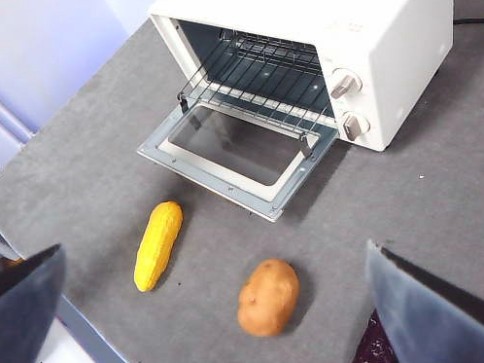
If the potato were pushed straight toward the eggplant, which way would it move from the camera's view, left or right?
right
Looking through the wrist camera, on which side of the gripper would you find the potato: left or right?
right
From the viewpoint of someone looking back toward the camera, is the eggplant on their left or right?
left
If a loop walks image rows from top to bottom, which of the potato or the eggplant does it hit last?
the eggplant
